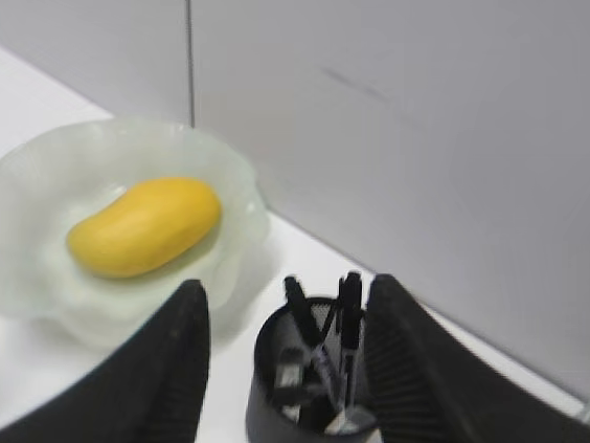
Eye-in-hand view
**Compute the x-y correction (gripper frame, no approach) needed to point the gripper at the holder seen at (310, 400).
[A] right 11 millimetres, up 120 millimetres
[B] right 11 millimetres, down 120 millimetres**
B

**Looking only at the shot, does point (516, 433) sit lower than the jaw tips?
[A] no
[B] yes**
B

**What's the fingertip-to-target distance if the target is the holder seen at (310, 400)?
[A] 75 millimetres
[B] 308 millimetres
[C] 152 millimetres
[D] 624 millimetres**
C

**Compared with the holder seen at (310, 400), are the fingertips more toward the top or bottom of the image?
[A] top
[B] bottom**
A

